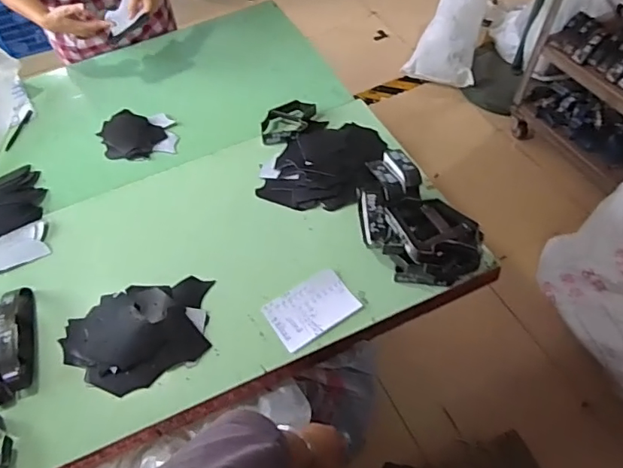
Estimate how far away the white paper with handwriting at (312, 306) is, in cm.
90.3
